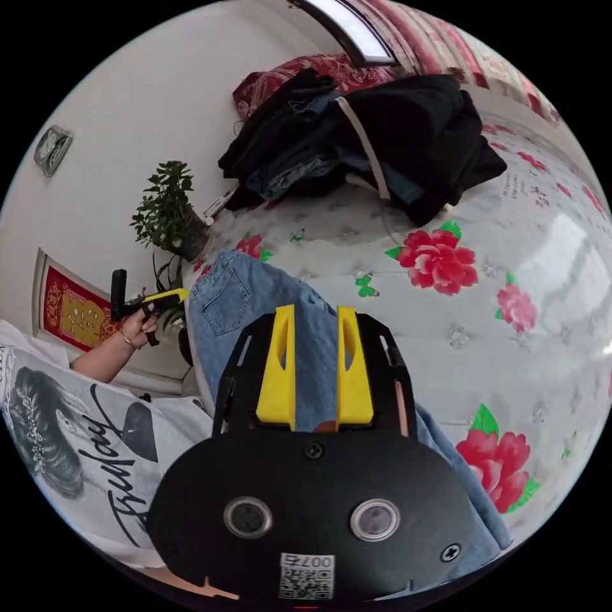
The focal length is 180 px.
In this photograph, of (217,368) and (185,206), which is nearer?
(217,368)

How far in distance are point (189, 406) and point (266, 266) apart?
0.349 m

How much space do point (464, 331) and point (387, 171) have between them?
0.302m

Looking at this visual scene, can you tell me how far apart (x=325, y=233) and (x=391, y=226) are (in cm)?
14.5

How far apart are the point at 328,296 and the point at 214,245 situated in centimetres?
64.6

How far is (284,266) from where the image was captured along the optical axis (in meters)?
0.388

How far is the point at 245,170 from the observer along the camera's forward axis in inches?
15.49

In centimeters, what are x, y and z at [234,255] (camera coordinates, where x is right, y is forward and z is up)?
(-18.3, 41.6, 14.4)

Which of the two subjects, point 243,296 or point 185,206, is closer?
point 243,296

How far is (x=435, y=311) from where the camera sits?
0.710 ft

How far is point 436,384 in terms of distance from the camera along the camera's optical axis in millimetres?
179

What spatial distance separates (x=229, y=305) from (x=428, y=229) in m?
0.435

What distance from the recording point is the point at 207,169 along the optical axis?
76.8 cm

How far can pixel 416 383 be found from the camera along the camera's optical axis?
0.192m

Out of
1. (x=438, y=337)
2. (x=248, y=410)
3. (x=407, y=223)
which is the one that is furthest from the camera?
(x=407, y=223)

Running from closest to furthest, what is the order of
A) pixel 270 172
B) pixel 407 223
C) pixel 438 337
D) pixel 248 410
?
1. pixel 248 410
2. pixel 438 337
3. pixel 407 223
4. pixel 270 172

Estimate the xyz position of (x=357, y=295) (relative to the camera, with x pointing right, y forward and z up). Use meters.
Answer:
(0.081, 0.280, 0.028)

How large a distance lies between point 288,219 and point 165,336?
1313 mm

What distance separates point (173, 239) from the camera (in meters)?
0.528

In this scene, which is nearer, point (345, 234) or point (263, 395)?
point (263, 395)

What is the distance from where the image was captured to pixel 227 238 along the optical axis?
648 mm

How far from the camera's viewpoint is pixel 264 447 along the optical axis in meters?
0.045

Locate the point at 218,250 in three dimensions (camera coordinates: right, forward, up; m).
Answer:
(-0.358, 0.646, 0.253)
